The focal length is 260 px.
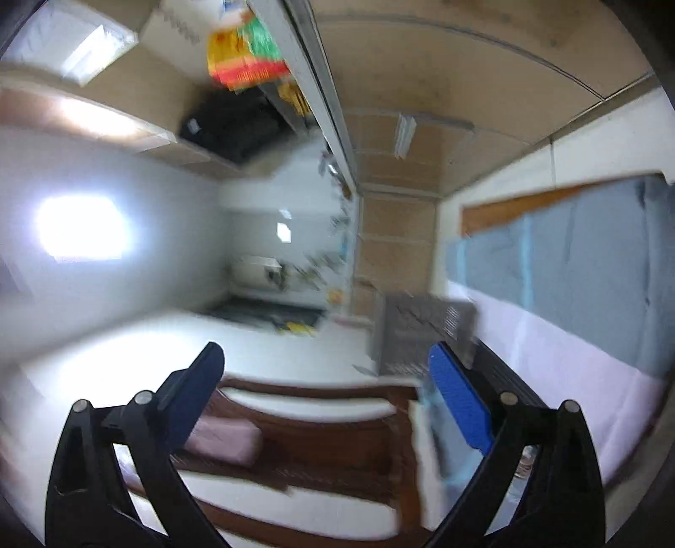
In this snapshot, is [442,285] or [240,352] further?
[442,285]

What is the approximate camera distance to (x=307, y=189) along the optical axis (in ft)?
8.374

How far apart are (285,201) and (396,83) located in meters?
2.222

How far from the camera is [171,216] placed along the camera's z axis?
203.6 centimetres

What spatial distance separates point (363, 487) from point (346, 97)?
86.4cm

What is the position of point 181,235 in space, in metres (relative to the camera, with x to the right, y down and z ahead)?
(-1.407, -0.353, 2.233)

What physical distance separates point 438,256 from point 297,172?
161.3cm

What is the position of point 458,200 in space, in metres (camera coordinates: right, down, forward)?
(0.924, -0.497, 1.594)

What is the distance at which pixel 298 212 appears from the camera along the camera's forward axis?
289.4 centimetres

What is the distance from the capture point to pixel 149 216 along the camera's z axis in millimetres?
1761

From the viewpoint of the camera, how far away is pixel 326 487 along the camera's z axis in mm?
285

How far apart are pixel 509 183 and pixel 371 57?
84.9cm

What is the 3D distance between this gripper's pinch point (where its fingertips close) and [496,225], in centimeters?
29.8

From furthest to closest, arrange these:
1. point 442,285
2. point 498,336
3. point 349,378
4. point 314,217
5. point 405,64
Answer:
point 314,217 → point 442,285 → point 349,378 → point 405,64 → point 498,336

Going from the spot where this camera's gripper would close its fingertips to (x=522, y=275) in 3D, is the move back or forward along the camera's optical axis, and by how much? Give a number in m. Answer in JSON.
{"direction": "forward", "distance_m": 0.079}

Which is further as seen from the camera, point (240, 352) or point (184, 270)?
point (184, 270)

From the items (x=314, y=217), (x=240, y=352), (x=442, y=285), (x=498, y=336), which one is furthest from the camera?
(x=314, y=217)

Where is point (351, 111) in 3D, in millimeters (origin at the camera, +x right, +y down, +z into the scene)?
(79, -498, 692)

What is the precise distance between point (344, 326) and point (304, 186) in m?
1.433

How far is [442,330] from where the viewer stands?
37.2 cm

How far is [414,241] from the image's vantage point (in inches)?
89.14

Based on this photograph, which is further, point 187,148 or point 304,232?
point 304,232

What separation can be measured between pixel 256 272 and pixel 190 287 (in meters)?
0.826

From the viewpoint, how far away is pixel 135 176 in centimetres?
150.3

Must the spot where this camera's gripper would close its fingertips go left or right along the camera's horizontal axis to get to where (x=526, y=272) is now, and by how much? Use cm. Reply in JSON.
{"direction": "right", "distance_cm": 19.9}

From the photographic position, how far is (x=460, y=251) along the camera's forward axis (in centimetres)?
40.6

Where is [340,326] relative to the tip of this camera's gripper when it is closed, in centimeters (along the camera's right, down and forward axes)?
(12.3, 42.7, 204.4)
